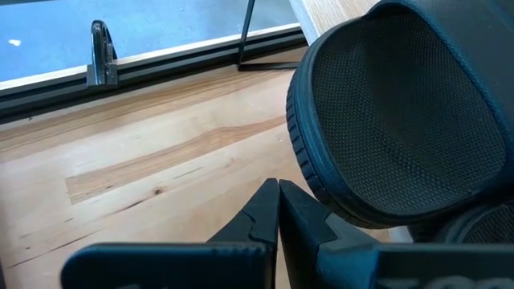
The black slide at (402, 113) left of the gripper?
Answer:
No.
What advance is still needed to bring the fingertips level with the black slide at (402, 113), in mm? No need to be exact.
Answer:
10
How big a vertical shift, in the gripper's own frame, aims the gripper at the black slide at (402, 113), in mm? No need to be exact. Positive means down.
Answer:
-31
